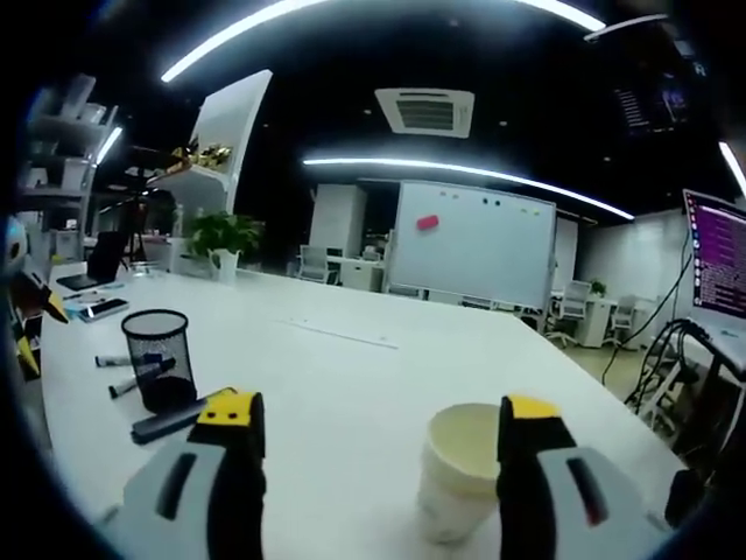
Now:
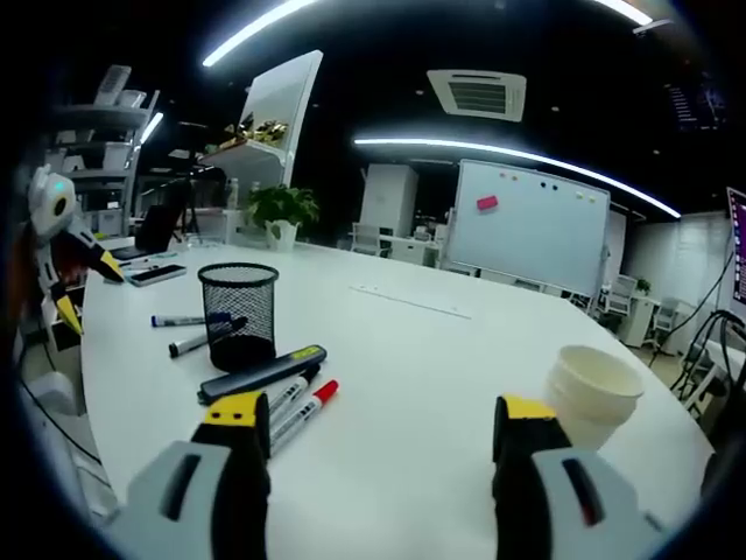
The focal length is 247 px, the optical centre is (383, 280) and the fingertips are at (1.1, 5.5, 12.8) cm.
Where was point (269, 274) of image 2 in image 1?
[181, 322]
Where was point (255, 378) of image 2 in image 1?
[176, 420]
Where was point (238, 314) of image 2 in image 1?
[166, 356]
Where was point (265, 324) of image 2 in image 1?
[184, 368]
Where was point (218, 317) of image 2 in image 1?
[150, 358]
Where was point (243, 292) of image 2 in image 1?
[158, 342]
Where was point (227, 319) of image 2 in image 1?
[158, 360]
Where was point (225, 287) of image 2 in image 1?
[142, 339]
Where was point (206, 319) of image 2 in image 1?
[135, 362]
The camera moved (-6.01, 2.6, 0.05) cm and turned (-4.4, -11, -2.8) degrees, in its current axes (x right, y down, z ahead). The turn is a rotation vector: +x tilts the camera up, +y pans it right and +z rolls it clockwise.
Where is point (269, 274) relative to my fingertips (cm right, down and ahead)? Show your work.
Same point in image 1: (181, 322)
Lens distortion: too large to triangulate
Estimated depth ≈ 25.2 cm
Right of the camera ≈ -12.6 cm
Down from the camera ≈ -0.6 cm
Offset = (right, down, depth) - fingertips = (-12.6, -0.6, 25.2) - (1.1, 5.5, 12.8) = (-13.7, -6.1, 12.4) cm
Would the fingertips close on that exact spot? no
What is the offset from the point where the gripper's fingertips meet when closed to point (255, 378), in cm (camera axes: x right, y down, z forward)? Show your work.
Same point in image 1: (176, 420)
Lens distortion: too large to triangulate
Estimated depth ≈ 19.0 cm
Right of the camera ≈ -11.7 cm
Down from the camera ≈ 9.0 cm
Offset = (right, down, depth) - fingertips = (-11.7, 9.0, 19.0) - (1.1, 5.5, 12.8) = (-12.8, 3.5, 6.2) cm
Would the fingertips close on that exact spot? no
